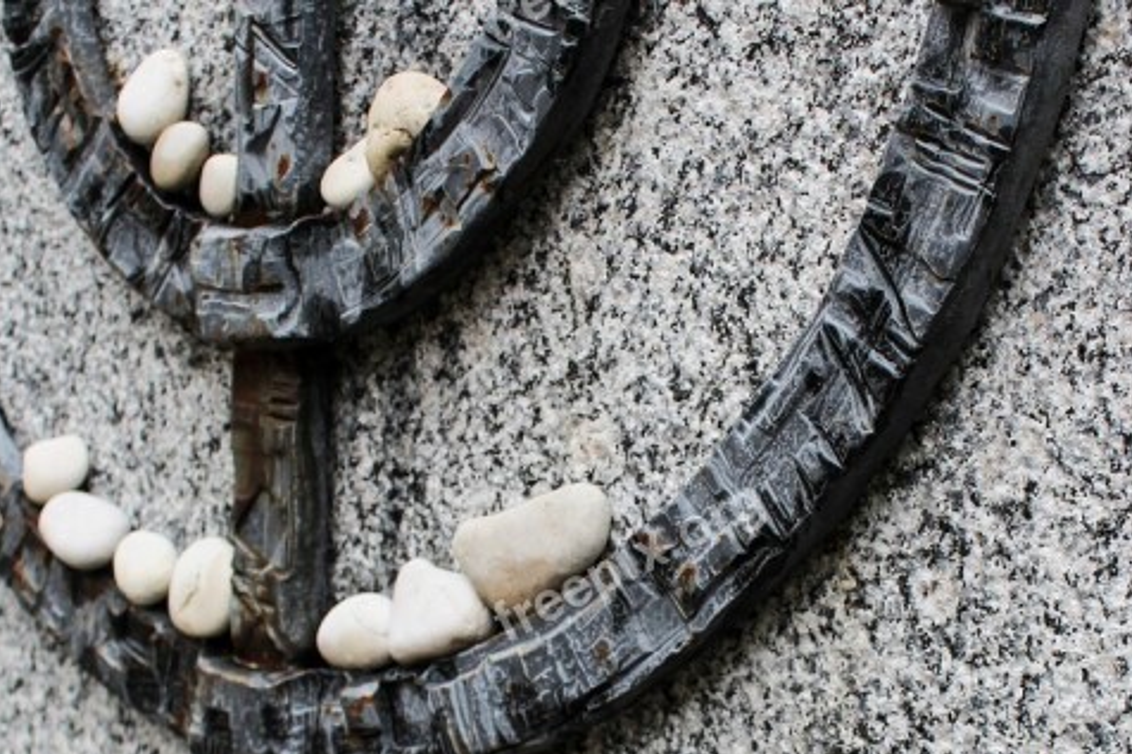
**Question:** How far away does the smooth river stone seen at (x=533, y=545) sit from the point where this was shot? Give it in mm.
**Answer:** Somewhere near 748 mm.

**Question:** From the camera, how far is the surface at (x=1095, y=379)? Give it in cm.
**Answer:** 67 cm, roughly.

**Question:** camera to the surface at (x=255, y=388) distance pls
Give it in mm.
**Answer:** 803 mm or so.

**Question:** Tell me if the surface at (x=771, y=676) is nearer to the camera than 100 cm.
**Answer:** Yes

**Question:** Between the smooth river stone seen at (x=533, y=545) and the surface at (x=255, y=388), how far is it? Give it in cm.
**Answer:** The distance is about 12 cm.

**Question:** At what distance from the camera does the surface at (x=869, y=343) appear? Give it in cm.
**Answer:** I'd estimate 68 cm.

